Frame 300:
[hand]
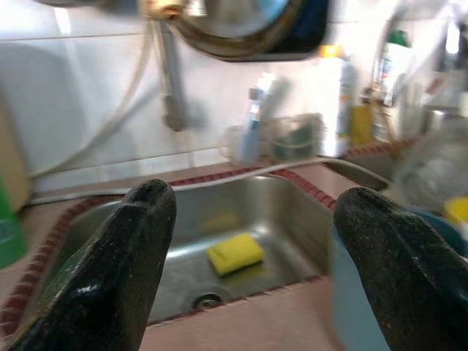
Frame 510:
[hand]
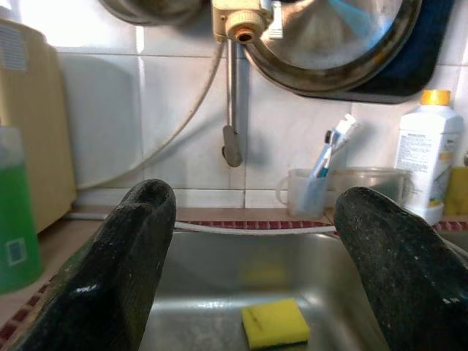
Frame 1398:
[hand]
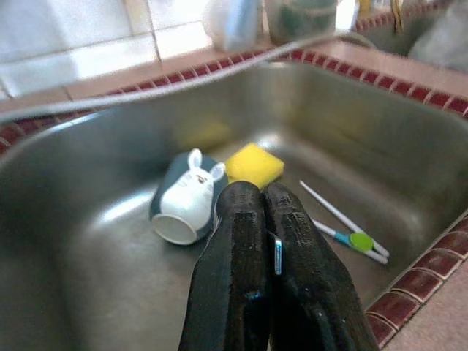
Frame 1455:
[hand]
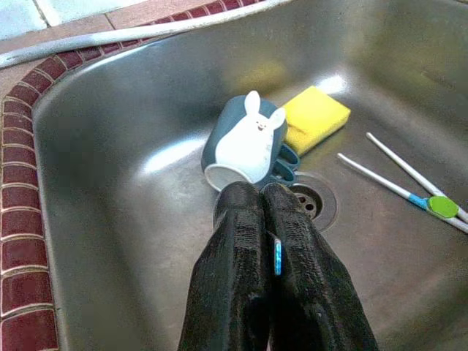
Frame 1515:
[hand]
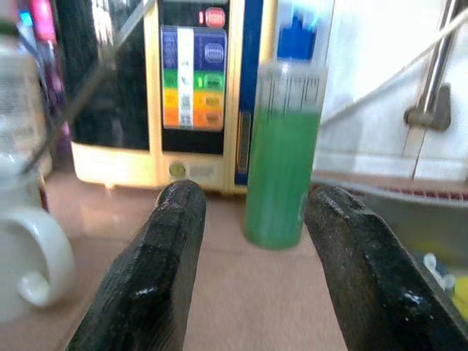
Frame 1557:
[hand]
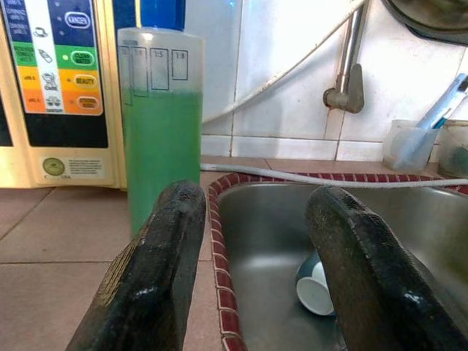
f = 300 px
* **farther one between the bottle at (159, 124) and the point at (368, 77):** the point at (368, 77)
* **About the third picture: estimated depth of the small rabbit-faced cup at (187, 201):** 321 millimetres
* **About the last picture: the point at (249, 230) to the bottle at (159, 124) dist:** 260 millimetres
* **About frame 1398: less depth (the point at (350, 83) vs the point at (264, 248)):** the point at (264, 248)
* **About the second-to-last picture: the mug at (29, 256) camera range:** 173 millimetres
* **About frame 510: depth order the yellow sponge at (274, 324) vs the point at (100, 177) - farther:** the point at (100, 177)
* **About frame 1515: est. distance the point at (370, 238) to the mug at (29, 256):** 189 millimetres
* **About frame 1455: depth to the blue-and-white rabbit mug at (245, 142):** 288 millimetres
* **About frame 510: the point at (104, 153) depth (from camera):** 524 millimetres
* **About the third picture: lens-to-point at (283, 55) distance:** 417 millimetres
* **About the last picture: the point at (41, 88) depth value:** 250 millimetres
